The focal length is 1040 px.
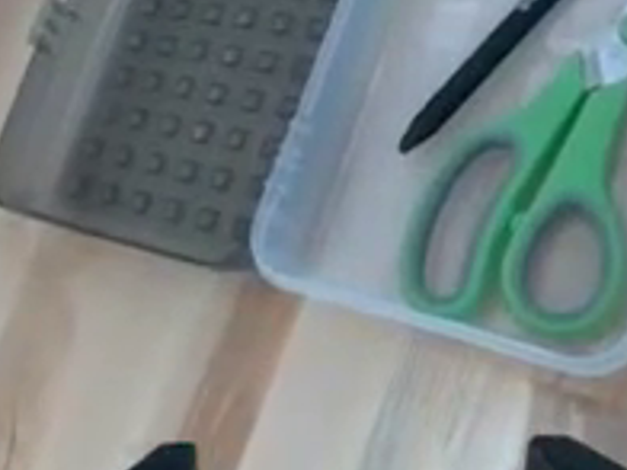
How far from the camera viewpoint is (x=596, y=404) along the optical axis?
0.327 metres

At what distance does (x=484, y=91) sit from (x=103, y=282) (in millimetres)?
169

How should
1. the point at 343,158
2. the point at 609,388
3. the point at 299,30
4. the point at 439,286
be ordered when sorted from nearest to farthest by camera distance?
the point at 609,388 → the point at 439,286 → the point at 343,158 → the point at 299,30

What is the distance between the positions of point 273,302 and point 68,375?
94 mm

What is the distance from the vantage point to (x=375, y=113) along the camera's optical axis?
38.7 centimetres

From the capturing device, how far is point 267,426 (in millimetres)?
371

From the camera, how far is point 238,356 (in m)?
0.384

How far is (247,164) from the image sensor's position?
1.335ft

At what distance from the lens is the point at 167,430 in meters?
0.387

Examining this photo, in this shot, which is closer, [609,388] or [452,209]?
[609,388]

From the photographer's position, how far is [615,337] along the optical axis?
1.068 feet

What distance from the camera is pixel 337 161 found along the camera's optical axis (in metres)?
0.382

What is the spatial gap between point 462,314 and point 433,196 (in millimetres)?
44

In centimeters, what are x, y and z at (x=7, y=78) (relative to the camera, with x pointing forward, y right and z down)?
(48.2, -14.2, -7.2)

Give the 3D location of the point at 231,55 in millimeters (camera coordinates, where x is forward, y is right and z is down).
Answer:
(426, -34, -72)

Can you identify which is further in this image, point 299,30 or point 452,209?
point 299,30

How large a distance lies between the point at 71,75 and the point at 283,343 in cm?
15.7

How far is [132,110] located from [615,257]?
0.213 metres

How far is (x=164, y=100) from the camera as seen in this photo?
0.434 m

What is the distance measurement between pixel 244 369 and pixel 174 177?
0.287ft

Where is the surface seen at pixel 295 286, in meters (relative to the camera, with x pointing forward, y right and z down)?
(0.346, -0.006, 0.017)

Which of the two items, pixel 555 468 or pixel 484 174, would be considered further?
pixel 484 174

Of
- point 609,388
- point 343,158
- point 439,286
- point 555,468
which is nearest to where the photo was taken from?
point 555,468
